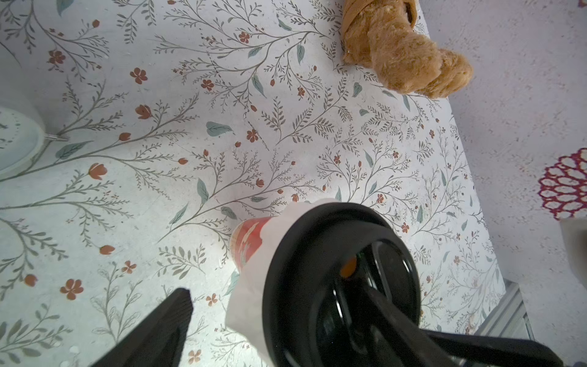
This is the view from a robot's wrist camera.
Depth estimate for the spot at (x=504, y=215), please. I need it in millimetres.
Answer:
about 479 millimetres
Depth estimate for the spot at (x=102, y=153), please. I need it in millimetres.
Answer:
about 206 millimetres
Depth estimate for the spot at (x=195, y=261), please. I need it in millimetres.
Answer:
about 228 millimetres
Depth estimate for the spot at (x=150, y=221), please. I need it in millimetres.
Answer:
about 216 millimetres
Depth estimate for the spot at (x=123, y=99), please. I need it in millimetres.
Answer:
about 217 millimetres
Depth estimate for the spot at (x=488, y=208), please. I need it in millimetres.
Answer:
about 491 millimetres
